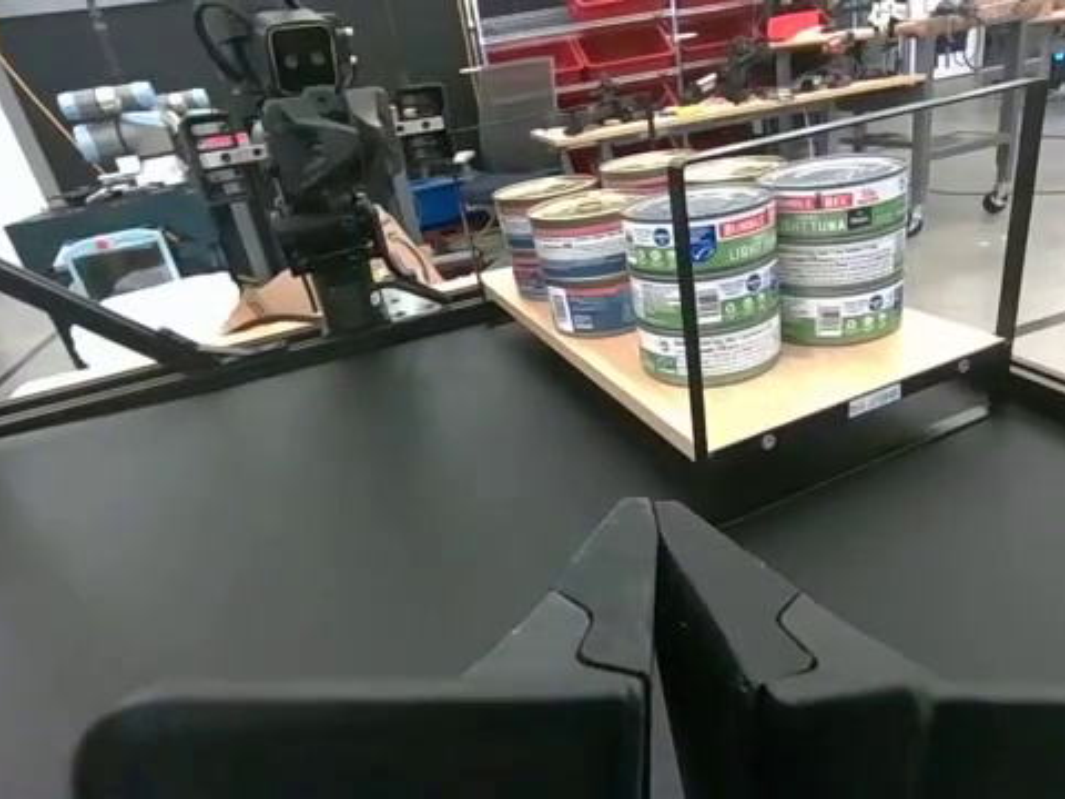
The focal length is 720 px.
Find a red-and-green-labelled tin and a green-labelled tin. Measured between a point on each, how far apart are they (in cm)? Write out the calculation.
Red-and-green-labelled tin: pixel (842, 191), depth ≈ 38.2 cm
Green-labelled tin: pixel (842, 318), depth ≈ 41.1 cm
Offset across the image ≈ 6.5 cm
Depth offset = 41.1 - 38.2 = 2.9 cm
Total distance = sqrt(offset across the image^2 + depth offset^2) = sqrt(6.5^2 + 2.9^2) = 7.1 cm
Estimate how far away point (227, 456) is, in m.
0.52
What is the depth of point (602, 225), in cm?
46.3
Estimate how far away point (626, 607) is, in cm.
7.0
